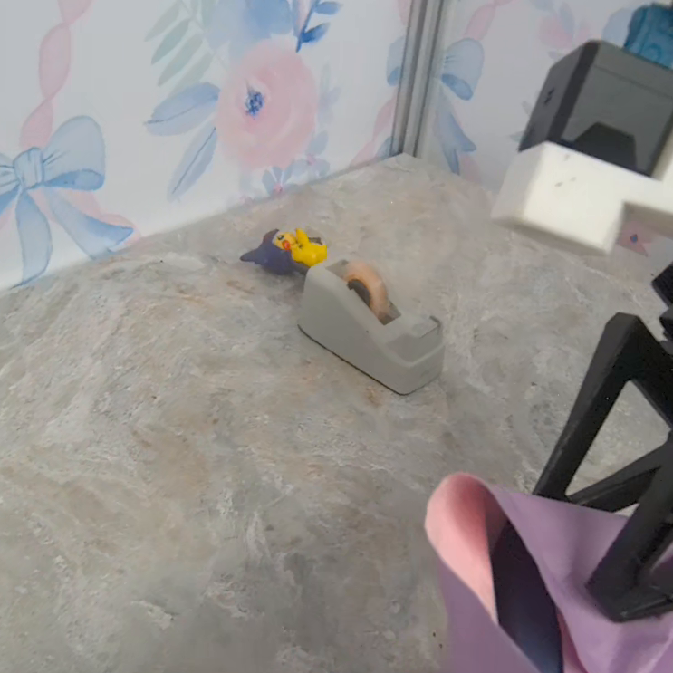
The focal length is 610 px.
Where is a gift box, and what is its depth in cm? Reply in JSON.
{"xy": [523, 613], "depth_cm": 18.1}
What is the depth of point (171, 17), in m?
0.554
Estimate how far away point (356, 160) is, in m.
0.809
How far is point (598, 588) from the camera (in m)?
0.184
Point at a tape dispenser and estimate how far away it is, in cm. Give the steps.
Pixel: (371, 332)
Opposite edges: (304, 279), (442, 368)
Size in the image = sqrt((442 - 304)^2 + (368 - 279)^2) = 164 px
Physical size ≈ 12.5 cm
Distance = focal length * physical size / size in the image = 610 * 12.5 / 164 = 46.5 cm
